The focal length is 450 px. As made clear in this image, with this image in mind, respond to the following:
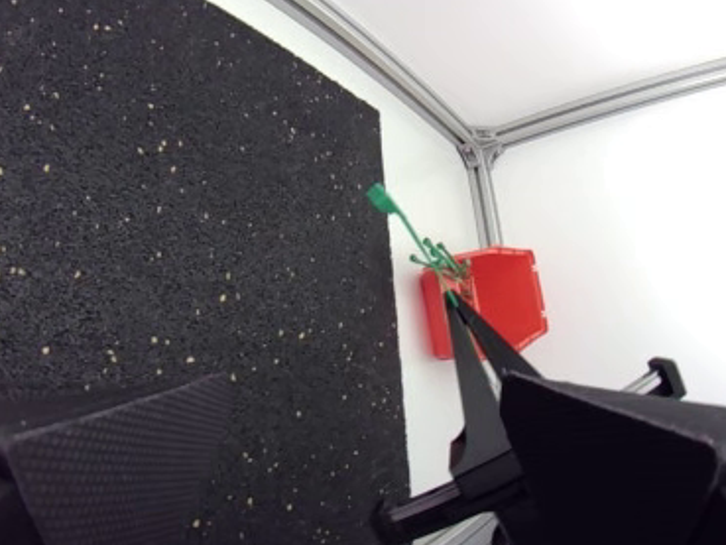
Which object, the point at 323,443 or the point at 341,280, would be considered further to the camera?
the point at 341,280

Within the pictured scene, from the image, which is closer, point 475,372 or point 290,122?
point 475,372

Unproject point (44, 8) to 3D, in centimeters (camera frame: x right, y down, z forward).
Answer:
(-24.7, -20.2, 23.3)

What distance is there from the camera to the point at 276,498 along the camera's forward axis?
336mm

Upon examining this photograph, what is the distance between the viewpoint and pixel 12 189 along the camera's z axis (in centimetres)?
21.5

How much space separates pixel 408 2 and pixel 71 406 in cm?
66.1

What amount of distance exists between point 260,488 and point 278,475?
2.2 cm

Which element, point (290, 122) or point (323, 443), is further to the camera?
point (290, 122)

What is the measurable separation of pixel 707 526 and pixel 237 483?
1.104ft

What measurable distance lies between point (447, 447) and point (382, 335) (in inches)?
8.98

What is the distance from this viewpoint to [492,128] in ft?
2.915

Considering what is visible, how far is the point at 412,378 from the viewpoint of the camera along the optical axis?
22.31 inches

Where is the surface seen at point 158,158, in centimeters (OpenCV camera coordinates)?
(-16.0, -8.9, 31.5)

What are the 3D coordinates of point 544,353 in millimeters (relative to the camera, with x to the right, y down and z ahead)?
(346, 155, 796)

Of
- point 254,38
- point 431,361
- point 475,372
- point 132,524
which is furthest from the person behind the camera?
point 431,361

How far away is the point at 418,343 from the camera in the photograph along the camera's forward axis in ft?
1.964

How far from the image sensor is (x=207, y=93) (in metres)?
0.367

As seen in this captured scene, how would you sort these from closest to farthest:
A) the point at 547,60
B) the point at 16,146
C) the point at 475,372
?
the point at 475,372
the point at 16,146
the point at 547,60

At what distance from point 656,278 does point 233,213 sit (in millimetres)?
718

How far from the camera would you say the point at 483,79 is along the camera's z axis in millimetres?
740

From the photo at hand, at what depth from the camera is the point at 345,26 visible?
1.828 ft

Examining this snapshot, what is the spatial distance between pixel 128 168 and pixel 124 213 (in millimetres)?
36

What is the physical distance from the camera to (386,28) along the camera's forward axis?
61.4 centimetres
